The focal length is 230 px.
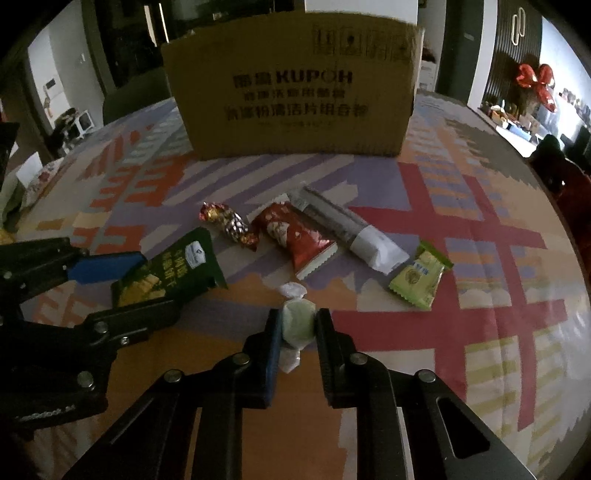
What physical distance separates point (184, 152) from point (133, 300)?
23.0cm

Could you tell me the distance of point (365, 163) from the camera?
21.4 cm

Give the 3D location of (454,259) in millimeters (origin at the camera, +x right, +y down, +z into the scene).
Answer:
(122, 4, 148)

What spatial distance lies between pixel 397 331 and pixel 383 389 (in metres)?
0.073

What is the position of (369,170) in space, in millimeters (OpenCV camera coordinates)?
(70, -82, 207)

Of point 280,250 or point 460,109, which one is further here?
point 460,109

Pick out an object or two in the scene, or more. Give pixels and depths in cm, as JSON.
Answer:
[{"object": "small pale green candy", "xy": [298, 325], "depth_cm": 11.8}, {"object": "red packet", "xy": [296, 236], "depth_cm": 14.4}, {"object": "light green packet", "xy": [419, 275], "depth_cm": 13.3}, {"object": "cardboard box", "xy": [296, 92], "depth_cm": 16.5}, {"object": "foil chocolates", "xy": [229, 225], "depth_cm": 15.9}, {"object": "long grey bar", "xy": [347, 229], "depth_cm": 15.1}]

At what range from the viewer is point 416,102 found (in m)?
0.340

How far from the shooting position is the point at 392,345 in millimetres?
120

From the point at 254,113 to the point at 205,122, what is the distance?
0.054m

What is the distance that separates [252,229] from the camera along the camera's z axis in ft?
0.525

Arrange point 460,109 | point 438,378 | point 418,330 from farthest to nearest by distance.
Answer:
point 460,109
point 418,330
point 438,378

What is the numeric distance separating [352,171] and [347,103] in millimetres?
68

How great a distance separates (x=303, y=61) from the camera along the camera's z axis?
0.137 metres

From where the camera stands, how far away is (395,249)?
0.478ft

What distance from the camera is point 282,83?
0.516 feet

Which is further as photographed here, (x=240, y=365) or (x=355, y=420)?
(x=355, y=420)

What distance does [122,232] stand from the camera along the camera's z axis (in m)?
0.186
